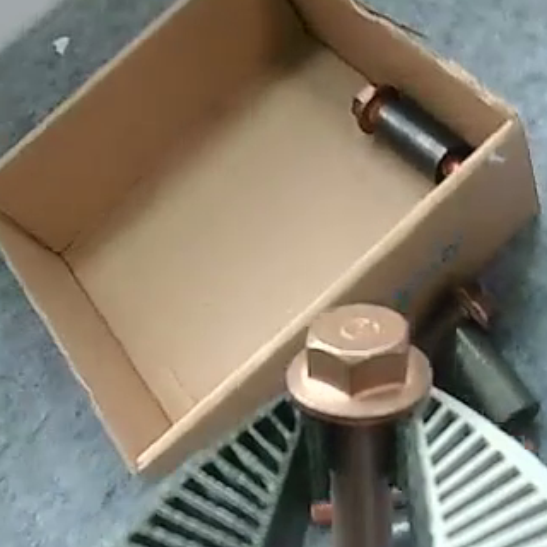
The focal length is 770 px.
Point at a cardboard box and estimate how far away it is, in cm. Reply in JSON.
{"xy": [205, 200], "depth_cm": 33.0}
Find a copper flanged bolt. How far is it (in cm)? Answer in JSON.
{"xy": [358, 378], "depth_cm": 11.6}
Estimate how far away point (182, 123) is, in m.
0.34
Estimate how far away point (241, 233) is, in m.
0.32
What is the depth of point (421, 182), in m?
0.30
